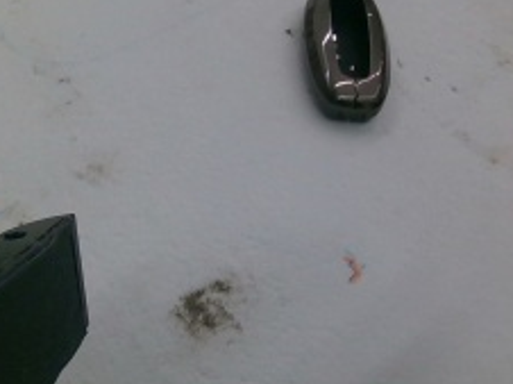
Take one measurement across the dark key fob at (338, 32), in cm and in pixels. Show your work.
Physical size ≈ 3.9 cm
Opposite edges: (305, 38), (383, 25)
Size in pixels = √((383 - 305)² + (38 - 25)²) = 79 px
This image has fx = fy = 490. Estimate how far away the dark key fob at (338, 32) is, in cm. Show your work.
Depth = focal length × physical size / size in pixels = 490 × 3.9 / 79 = 24.2 cm
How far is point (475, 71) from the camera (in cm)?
25.5
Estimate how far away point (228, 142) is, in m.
0.211
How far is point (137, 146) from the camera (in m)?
0.205
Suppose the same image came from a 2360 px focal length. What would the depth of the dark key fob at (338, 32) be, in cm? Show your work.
Depth = focal length × physical size / size in pixels = 2360 × 3.9 / 79 = 116.5 cm
